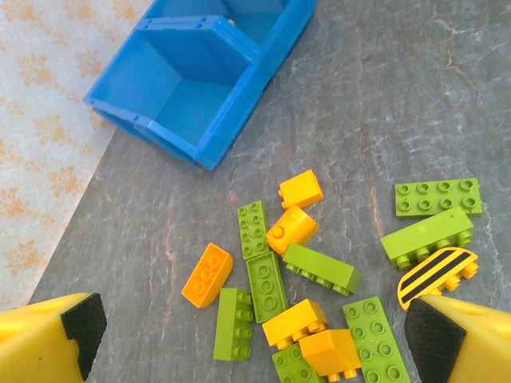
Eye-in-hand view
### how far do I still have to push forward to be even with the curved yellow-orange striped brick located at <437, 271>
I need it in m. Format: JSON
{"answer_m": 0.112}

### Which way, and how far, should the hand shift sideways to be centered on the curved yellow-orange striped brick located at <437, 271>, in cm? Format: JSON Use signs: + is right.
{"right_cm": 13.3}

